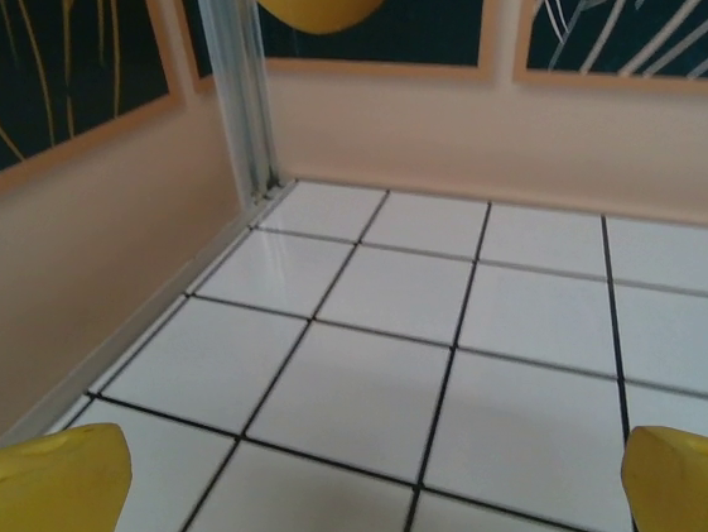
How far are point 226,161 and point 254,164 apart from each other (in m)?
0.035

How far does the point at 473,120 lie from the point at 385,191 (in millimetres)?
109

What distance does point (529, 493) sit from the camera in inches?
9.34

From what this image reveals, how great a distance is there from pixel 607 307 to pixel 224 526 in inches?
10.91

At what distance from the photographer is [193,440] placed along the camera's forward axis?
274 millimetres

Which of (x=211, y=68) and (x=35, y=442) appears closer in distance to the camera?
(x=35, y=442)

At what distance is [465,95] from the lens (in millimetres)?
468

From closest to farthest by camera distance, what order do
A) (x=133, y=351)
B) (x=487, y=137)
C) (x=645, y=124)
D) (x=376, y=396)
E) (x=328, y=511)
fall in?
(x=328, y=511)
(x=376, y=396)
(x=133, y=351)
(x=645, y=124)
(x=487, y=137)

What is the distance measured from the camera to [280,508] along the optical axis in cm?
24.0

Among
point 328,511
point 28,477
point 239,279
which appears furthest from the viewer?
point 239,279

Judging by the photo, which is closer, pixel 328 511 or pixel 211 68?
pixel 328 511

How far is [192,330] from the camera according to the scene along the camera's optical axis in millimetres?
348

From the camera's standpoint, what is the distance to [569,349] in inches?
12.29

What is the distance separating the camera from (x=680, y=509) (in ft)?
0.251

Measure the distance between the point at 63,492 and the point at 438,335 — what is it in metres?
0.273

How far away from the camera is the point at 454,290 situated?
0.368 metres

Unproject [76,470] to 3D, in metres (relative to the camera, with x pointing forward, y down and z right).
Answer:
(0.080, 0.033, -0.044)

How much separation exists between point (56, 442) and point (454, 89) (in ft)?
1.494

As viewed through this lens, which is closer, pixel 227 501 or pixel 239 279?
pixel 227 501

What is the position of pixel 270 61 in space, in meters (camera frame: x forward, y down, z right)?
(0.515, -0.210, -0.086)

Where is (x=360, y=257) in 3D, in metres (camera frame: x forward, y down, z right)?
(0.409, -0.007, 0.005)

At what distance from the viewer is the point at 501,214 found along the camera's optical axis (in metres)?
0.452

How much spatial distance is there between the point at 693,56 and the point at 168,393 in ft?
1.511
